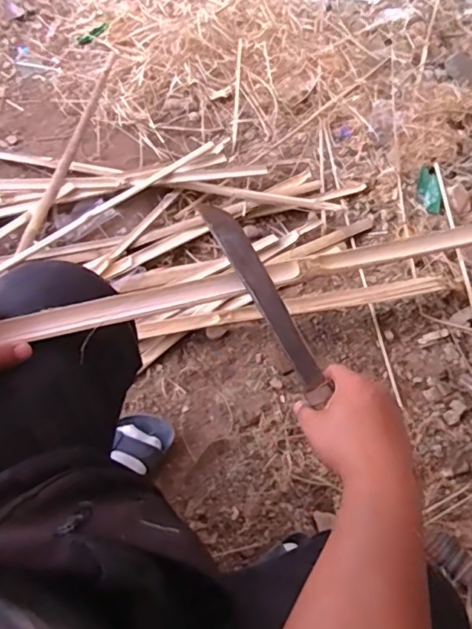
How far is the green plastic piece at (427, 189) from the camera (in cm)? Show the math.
Edge pixels: (423, 166), (433, 214)
Physical span ≈ 10.9 cm
Span in pixels = √((433 - 423)² + (214 - 166)²) = 49 px
Focal length ≈ 520 px
Depth = focal length · physical span / span in pixels = 520 · 10.9 / 49 = 115.7 cm
